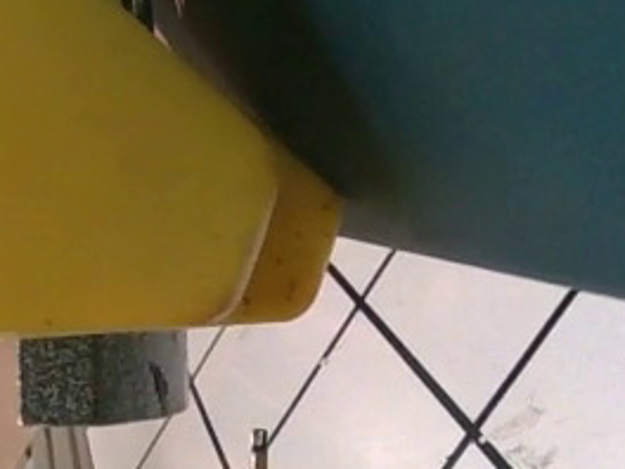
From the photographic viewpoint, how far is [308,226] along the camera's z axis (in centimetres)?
9.5

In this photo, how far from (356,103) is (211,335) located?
42.7cm

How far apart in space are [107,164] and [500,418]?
0.244 metres

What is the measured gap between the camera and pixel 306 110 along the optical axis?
80 millimetres

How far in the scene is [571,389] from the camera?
0.885ft

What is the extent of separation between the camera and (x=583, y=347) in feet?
0.900

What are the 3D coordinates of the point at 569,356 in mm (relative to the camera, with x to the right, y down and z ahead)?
(75, 36, 277)

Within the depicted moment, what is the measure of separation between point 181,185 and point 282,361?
355 mm

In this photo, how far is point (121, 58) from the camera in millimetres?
62

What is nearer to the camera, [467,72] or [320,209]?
[467,72]

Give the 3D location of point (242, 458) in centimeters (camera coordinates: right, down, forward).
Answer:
(-3.1, 9.9, 40.7)

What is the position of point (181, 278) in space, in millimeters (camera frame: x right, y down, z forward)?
(-9, 3, 67)

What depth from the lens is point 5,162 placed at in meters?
0.059

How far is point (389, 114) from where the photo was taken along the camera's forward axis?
0.067 meters

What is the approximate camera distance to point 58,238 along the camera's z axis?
0.202 ft

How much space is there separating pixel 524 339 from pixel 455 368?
0.097 feet

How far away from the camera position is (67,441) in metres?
0.602
